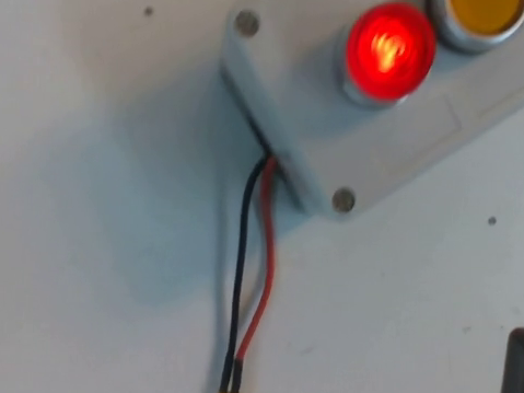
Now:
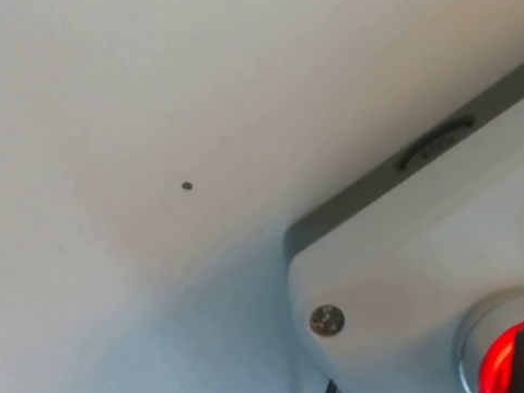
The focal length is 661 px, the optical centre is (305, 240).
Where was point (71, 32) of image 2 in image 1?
out of view
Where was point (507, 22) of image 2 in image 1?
out of view
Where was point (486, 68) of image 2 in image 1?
out of view
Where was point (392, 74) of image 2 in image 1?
out of view
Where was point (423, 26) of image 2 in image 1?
out of view
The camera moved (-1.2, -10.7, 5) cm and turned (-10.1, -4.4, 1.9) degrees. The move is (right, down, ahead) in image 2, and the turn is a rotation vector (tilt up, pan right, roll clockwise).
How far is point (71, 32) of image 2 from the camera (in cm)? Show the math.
In image 1: out of view, so can't triangulate
Estimated depth ≈ 18.0 cm
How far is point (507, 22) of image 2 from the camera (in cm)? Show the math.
In image 1: out of view, so can't triangulate
Estimated depth ≈ 18.6 cm
